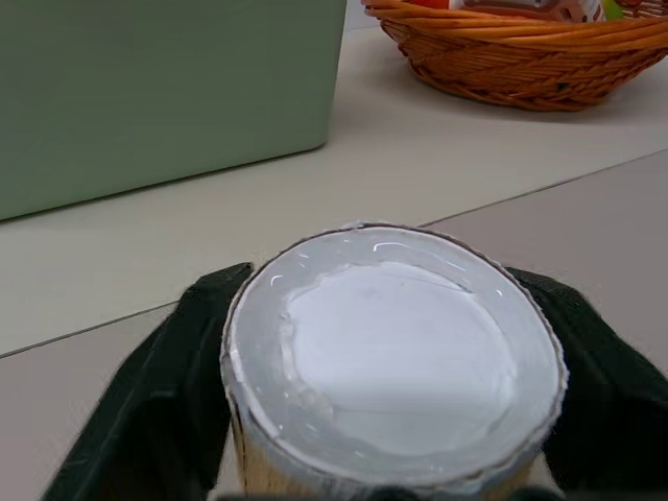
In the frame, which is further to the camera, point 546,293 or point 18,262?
point 18,262

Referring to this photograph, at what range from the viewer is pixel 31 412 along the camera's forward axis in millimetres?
134

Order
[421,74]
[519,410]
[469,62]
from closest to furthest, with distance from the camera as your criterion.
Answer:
[519,410] < [469,62] < [421,74]

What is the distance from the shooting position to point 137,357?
62 mm

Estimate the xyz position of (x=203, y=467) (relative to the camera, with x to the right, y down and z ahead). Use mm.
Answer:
(-20, 34, 64)

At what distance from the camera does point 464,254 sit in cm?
7.5

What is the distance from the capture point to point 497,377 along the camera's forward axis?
0.061 m

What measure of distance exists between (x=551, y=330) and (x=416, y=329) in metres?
0.022

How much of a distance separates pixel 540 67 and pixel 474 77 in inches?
1.93

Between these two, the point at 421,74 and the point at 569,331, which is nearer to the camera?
the point at 569,331

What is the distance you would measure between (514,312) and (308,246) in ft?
0.122

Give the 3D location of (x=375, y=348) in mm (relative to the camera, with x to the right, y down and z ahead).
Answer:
(6, 15, 63)

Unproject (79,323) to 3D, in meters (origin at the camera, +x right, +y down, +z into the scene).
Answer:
(-0.101, 0.028, 0.163)

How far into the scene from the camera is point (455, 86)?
33.9cm

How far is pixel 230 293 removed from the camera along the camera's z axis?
0.076 metres

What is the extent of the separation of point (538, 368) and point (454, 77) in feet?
1.048

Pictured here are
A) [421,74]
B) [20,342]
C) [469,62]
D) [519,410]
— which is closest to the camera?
[519,410]

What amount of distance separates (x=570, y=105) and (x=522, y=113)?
38 millimetres

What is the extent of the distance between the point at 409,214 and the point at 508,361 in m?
0.163

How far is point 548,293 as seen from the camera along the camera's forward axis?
72 mm

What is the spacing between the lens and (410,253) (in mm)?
75

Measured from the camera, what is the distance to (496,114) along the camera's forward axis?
321 millimetres

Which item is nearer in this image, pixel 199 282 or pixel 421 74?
pixel 199 282
